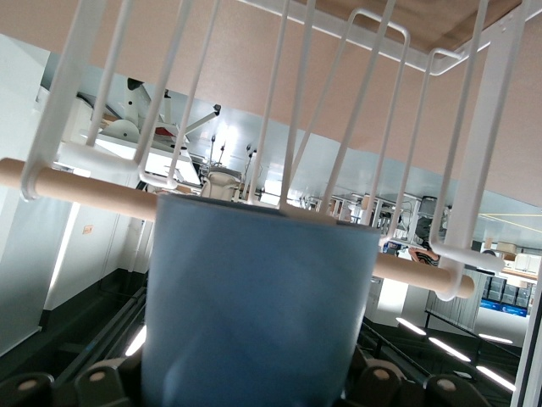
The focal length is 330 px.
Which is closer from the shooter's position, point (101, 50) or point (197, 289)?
point (197, 289)

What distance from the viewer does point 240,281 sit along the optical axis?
0.079m

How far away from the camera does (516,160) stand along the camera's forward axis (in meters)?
0.440

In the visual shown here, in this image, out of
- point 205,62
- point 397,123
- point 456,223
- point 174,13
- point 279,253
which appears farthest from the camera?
point 397,123

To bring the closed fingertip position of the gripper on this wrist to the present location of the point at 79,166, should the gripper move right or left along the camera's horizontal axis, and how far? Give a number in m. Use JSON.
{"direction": "left", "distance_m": 0.079}

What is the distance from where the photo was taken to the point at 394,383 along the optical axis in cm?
10.6

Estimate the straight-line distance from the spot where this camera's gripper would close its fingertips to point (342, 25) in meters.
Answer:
0.222

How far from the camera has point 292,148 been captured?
0.153 metres

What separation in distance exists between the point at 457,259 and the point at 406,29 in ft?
0.559

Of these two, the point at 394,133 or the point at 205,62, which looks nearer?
the point at 205,62

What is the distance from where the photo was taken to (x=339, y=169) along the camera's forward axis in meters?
0.149

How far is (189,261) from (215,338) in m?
0.020

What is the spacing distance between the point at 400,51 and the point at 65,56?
0.223m

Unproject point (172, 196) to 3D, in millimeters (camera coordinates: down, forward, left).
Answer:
(-3, 85, 26)

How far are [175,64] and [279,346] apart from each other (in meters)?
0.403

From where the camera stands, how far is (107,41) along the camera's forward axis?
37.9 cm

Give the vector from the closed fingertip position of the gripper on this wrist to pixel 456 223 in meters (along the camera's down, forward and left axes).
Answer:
(-0.054, 0.001, -0.102)

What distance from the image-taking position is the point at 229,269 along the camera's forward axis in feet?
0.258

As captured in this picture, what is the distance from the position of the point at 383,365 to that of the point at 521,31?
7.46 inches

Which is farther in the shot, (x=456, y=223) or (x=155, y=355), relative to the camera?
(x=456, y=223)

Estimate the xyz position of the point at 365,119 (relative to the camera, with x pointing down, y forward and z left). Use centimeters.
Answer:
(-11.4, 42.8, -12.0)

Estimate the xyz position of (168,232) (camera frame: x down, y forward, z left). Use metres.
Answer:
(0.007, 0.086, 0.027)

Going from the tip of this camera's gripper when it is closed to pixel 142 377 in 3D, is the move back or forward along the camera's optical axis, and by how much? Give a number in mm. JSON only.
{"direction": "back", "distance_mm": 66}

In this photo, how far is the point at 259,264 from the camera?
0.078 m

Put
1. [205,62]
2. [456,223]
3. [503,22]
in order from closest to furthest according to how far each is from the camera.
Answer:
1. [456,223]
2. [503,22]
3. [205,62]

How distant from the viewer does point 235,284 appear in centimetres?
7.9
